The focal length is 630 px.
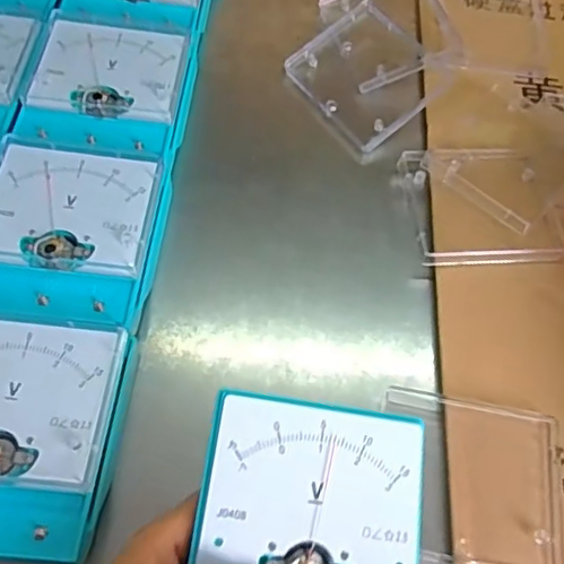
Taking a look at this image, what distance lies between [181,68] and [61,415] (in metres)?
0.243

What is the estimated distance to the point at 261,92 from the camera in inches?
18.48

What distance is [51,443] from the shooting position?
12.19 inches

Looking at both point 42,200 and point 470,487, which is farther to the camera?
point 42,200

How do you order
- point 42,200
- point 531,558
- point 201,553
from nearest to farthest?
point 201,553
point 531,558
point 42,200

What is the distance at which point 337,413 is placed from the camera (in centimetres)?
28.9

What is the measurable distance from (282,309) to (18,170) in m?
0.179

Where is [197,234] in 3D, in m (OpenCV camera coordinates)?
(-0.055, -0.031, 0.409)

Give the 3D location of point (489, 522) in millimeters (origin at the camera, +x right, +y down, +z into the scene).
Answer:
(108, 125, 327)

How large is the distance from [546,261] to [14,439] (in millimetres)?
323

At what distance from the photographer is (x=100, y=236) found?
0.365 meters

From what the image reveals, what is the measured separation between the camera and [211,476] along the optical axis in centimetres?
27.3

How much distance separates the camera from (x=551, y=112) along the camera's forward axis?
45.6 cm

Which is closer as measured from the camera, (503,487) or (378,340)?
(503,487)

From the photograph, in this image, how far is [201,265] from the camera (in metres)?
0.399

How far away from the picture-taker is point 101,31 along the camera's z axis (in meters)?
0.441

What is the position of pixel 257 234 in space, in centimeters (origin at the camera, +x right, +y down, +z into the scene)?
(-1.6, -3.2, 41.6)

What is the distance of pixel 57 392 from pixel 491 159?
1.034ft

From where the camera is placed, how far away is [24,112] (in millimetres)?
407

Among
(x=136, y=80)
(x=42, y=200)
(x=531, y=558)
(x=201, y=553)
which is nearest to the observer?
(x=201, y=553)

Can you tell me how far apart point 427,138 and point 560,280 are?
0.138m

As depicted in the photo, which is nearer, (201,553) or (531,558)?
(201,553)

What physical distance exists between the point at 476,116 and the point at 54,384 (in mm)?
331
